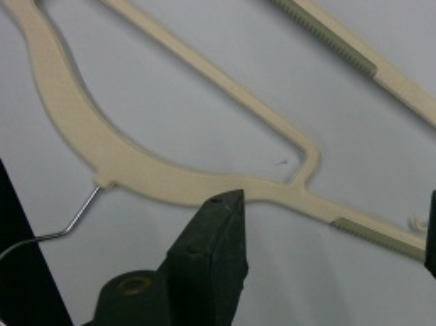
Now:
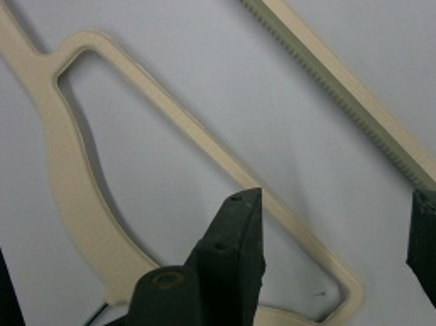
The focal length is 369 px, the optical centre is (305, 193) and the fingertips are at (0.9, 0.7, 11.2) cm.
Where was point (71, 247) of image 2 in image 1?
[62, 142]
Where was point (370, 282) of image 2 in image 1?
[325, 147]
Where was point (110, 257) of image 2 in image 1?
[99, 147]
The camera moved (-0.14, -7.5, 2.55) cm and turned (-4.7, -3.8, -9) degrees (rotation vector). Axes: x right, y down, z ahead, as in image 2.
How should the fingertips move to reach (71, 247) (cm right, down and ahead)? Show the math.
In image 1: (62, 142)
Lens distortion: small
Without the rotation = (62, 142) rotated by (4.7, 3.8, 9) degrees = (104, 79)
Shift in y = 79 − 247 = -168 px
Pixels from centre = 79 − 193 = -114 px
Depth = (focal length × move down − pixels from centre × move ahead) ÷ shift = (369 × (-7.5) − (-114) × 2.55) ÷ (-168) = (-2767.5 − (-290.7)) ÷ (-168) = -2476.8 ÷ (-168) = 14.7 cm
Right of the camera = (x − centre x) × depth ÷ focal length = (71 − 305) × 14.7 ÷ 369 = -9.3 cm
Down from the camera = (y − centre y) × depth ÷ focal length = (247 − 193) × 14.7 ÷ 369 = 2.2 cm
Offset = (right, down, depth) − fingertips = (-9.3, 2.2, 14.7) − (0.9, 0.7, 11.2) = (-10.2, 1.5, 3.5) cm
Between the fingers? no
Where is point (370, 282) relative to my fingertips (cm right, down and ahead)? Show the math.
In image 1: (325, 147)
Lens distortion: small
Without the rotation = (325, 147) rotated by (4.7, 3.8, 9) degrees = (360, 121)
Shift in y = 121 − 282 = -161 px
Pixels from centre = 121 − 193 = -72 px
Depth = (focal length × move down − pixels from centre × move ahead) ÷ shift = (369 × (-7.5) − (-72) × 2.55) ÷ (-161) = (-2767.5 − (-183.6)) ÷ (-161) = -2583.9 ÷ (-161) = 16.0 cm
Right of the camera = (x − centre x) × depth ÷ focal length = (370 − 305) × 16.0 ÷ 369 = 2.8 cm
Down from the camera = (y − centre y) × depth ÷ focal length = (282 − 193) × 16.0 ÷ 369 = 3.9 cm
Offset = (right, down, depth) − fingertips = (2.8, 3.9, 16.0) − (0.9, 0.7, 11.2) = (1.9, 3.2, 4.8) cm
Between the fingers? no
